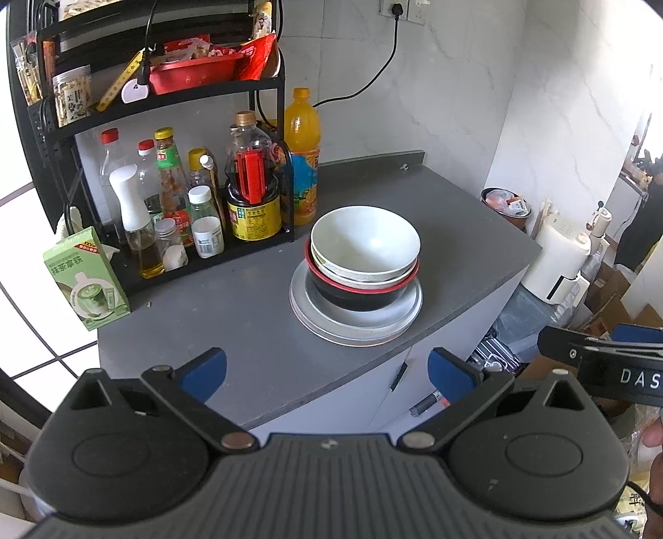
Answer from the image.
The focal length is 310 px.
Input: What is the Euclidean distance between the point at (165, 270) and the point at (539, 247)? [inches] Just the number.
Output: 34.0
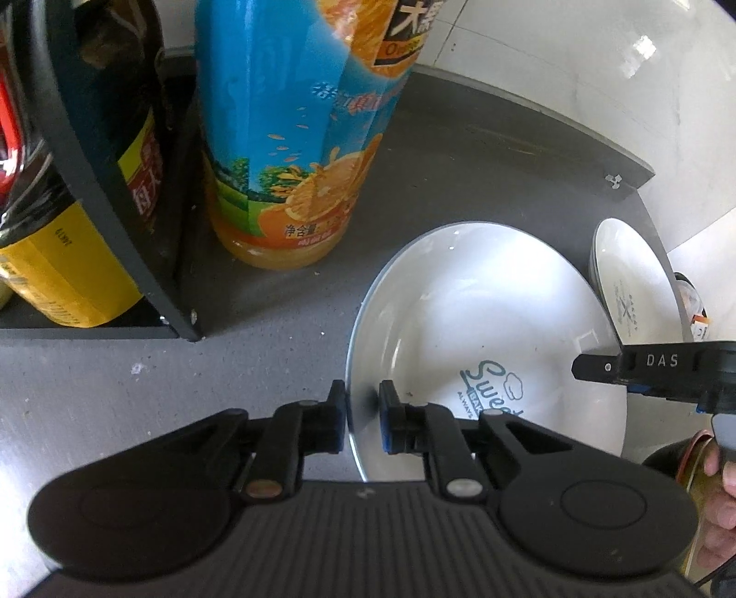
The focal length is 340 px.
Input: What is the Euclidean distance between the point at (644, 241) and the point at (628, 165)? [inches] Just the number.
Output: 6.1
